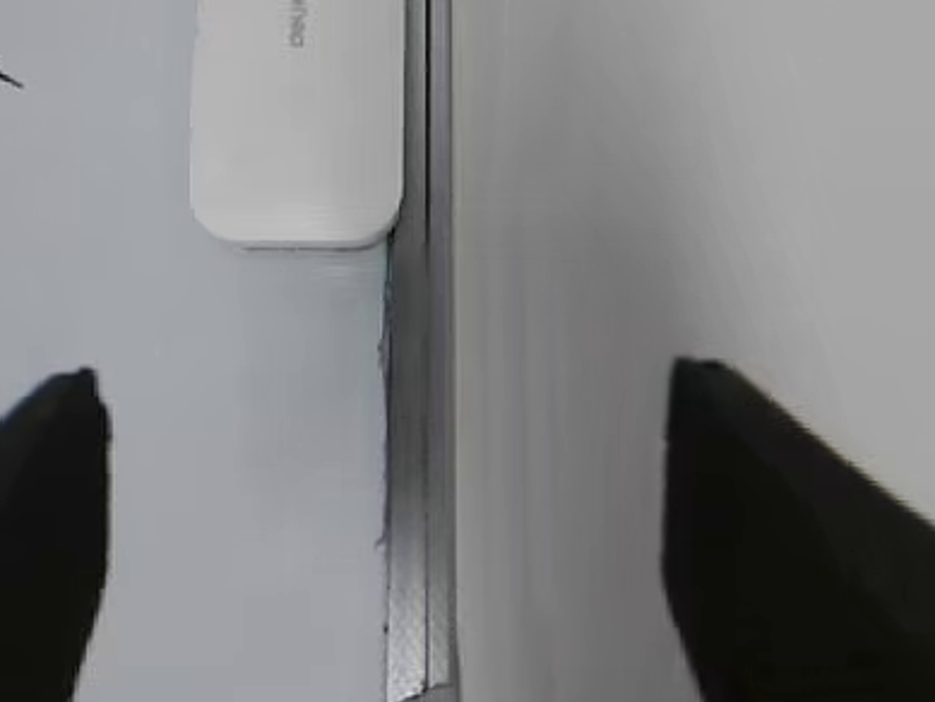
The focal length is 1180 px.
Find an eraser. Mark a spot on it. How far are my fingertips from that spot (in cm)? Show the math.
Where the fingertips would meet: pixel (381, 445), depth: about 12.1 cm
Eraser: pixel (304, 54), depth: about 35.2 cm
Ahead = object depth - fingertip depth = 35.2 - 12.1 = 23.1 cm
Right of the fingertips: about -2.5 cm
Down from the fingertips: about -6.8 cm
Straight-line distance = sqrt(ahead^2 + right^2 + down^2) = sqrt(23.1^2 + (-2.5)^2 + (-6.8)^2) = 24.2 cm
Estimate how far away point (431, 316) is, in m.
0.334
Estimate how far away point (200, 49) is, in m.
0.356
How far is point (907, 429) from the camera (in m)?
0.317
